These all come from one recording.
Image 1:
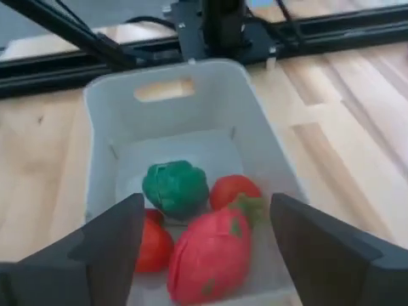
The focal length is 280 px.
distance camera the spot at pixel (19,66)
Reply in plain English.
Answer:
The distance from the camera to the spot at pixel (19,66) is 383 millimetres.
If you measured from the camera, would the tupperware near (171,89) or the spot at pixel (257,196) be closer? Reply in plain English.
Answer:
Between the tupperware near (171,89) and the spot at pixel (257,196), the one more in the foreground is the spot at pixel (257,196).
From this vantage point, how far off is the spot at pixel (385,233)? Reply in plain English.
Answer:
The range from the camera to the spot at pixel (385,233) is 224 millimetres.
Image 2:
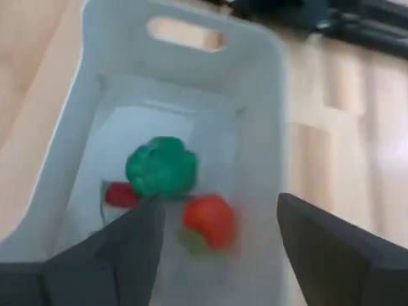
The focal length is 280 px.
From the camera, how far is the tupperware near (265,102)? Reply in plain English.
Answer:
The tupperware near (265,102) appears at a camera distance of 206 millimetres.
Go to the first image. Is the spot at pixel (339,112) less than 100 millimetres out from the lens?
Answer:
Nope
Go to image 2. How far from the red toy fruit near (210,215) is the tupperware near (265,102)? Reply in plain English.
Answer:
The vector from the tupperware near (265,102) to the red toy fruit near (210,215) has a length of 93 millimetres.
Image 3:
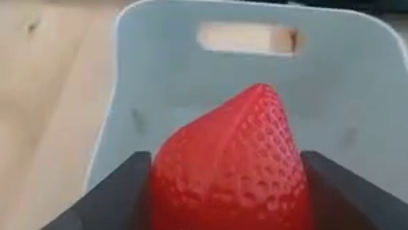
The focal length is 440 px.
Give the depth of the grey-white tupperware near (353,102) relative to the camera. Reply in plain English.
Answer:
From where the picture was taken, the grey-white tupperware near (353,102) is about 253 millimetres away.
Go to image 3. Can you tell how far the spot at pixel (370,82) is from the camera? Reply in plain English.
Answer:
Measured from the camera, the spot at pixel (370,82) is 232 millimetres away.
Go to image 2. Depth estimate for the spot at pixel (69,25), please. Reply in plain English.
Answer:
The camera sees the spot at pixel (69,25) at a depth of 261 millimetres.
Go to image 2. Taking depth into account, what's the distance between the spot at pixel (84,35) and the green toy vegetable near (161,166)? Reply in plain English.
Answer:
Straight-line distance, the spot at pixel (84,35) to the green toy vegetable near (161,166): 102 millimetres.
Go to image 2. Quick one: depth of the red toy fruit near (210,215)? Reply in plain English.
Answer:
The depth at the red toy fruit near (210,215) is 180 millimetres.
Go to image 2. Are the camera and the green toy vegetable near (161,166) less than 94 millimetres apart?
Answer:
Nope
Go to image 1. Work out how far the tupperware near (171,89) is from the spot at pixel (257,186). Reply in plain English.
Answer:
As the crow flies, the tupperware near (171,89) to the spot at pixel (257,186) is 194 millimetres.
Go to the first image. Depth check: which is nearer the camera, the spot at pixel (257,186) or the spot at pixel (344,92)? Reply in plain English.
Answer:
Looking at the spot at pixel (257,186) and the spot at pixel (344,92), the camera sits closer to the spot at pixel (257,186).
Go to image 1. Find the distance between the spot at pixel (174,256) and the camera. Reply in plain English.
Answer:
From where the picture was taken, the spot at pixel (174,256) is about 175 millimetres away.
